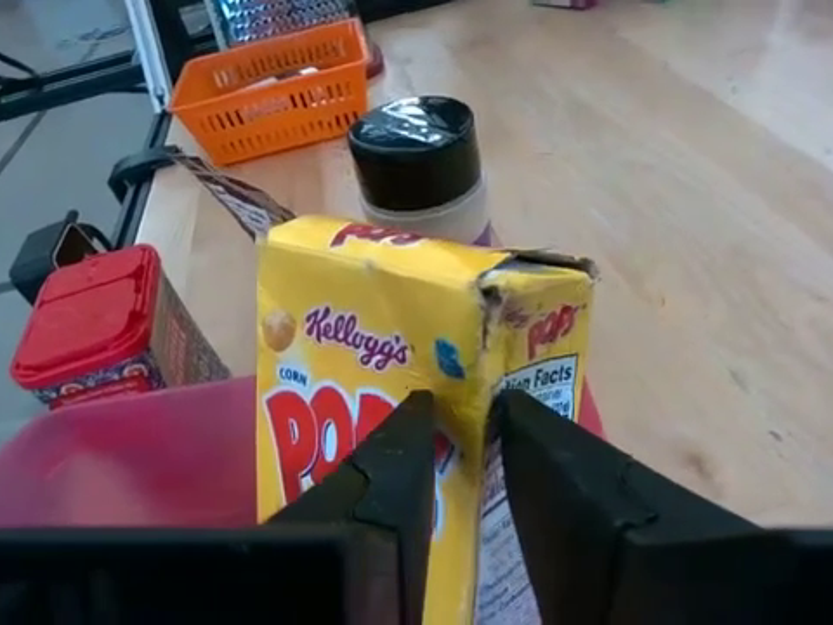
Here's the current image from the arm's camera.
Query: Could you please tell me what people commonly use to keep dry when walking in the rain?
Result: An umbrella or raincoat
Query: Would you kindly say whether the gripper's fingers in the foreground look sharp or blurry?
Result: Somewhat blurry
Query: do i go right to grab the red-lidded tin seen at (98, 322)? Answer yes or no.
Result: No
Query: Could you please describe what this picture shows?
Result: A dark gripper is at a worn yellow Kellogg's Corn Pops box above a wooden table, with a black-capped bottle, an orange basket and a red-lidded container nearby.
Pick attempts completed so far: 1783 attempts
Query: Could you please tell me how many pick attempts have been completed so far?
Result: 1783 attempts
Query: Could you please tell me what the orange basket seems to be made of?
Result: Plastic
